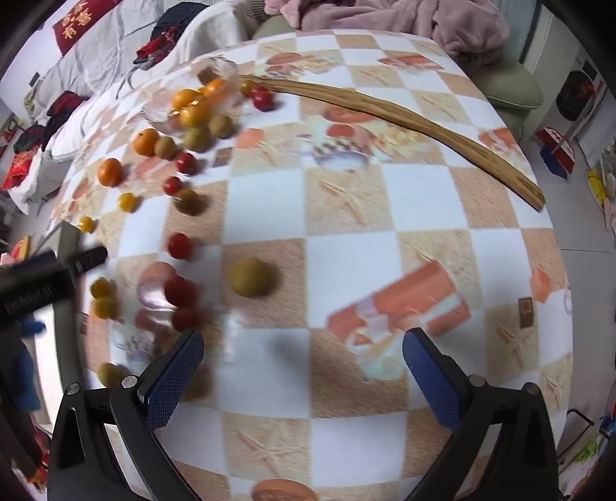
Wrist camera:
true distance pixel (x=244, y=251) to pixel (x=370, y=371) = 124 mm
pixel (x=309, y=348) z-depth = 149 mm
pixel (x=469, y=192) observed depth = 164 mm
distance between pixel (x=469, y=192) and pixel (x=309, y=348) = 186 mm
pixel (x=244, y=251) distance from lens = 175 mm
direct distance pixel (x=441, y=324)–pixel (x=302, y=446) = 129 mm
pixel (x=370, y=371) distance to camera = 139 mm
